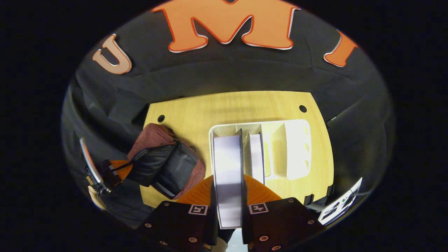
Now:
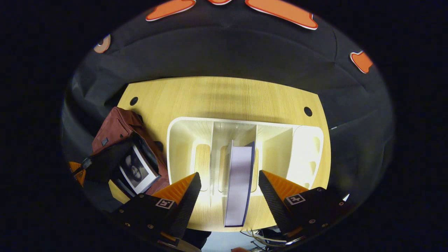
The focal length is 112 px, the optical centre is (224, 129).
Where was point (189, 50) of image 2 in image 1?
[206, 77]
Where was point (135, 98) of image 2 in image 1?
[162, 115]
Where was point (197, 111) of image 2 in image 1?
[218, 120]
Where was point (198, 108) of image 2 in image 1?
[218, 117]
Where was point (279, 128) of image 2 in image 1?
[275, 124]
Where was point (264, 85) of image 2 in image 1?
[264, 93]
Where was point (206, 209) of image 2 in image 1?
hidden
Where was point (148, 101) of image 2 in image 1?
[175, 117]
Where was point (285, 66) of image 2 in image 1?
[276, 78]
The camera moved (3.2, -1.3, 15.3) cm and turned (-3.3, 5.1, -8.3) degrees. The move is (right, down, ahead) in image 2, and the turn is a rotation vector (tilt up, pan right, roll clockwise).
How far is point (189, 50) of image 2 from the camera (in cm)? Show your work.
Match in image 1: (206, 77)
Lens distortion: too large to triangulate
Depth by eye ~ 24.4 cm
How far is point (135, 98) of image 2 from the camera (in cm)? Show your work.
Match in image 1: (162, 115)
Lens distortion: too large to triangulate
Depth by eye ~ 44.4 cm
